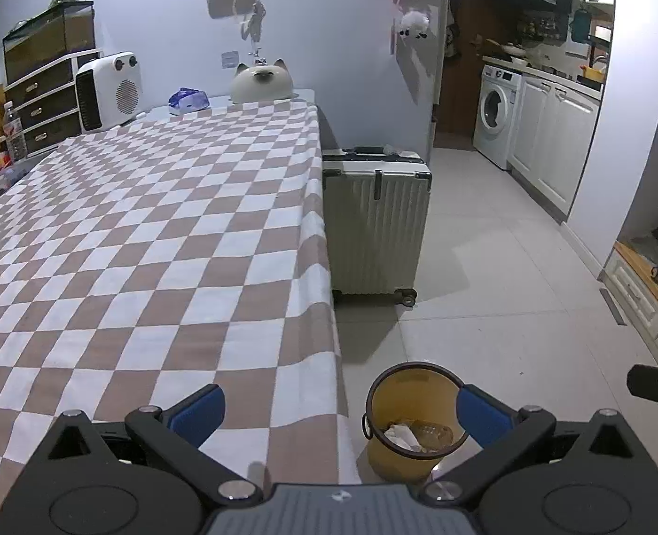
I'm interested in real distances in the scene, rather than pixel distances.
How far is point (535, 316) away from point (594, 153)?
1.042 m

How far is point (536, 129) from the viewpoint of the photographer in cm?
201.2

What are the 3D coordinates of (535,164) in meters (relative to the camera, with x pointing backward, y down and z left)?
(-2.094, -0.764, -1.433)

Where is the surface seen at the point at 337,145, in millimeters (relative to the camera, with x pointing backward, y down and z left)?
(-1185, -430, -28)

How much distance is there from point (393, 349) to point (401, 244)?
1.184 ft

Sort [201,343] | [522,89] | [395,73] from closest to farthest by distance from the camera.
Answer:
[201,343] < [395,73] < [522,89]

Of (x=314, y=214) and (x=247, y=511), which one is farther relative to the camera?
(x=314, y=214)

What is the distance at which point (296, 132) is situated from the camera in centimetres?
59.8

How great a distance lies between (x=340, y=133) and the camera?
1.159 m

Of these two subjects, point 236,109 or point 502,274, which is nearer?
point 236,109

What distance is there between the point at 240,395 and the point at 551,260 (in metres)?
1.873

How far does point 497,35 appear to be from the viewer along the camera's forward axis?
8.239ft

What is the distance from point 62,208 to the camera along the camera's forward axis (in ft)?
1.402

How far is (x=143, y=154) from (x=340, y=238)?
704 mm

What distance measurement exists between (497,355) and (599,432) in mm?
1230

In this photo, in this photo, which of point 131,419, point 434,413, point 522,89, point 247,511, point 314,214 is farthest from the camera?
point 522,89

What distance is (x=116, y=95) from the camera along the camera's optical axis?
0.792 meters

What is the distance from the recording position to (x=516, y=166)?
2.355 metres

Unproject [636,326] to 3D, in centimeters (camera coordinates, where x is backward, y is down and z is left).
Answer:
(-117.5, 22.9, -146.2)

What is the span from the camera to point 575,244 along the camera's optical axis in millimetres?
1679

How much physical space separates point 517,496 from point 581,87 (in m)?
2.281

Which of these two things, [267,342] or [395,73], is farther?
[395,73]

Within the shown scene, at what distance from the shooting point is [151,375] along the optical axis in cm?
19.9
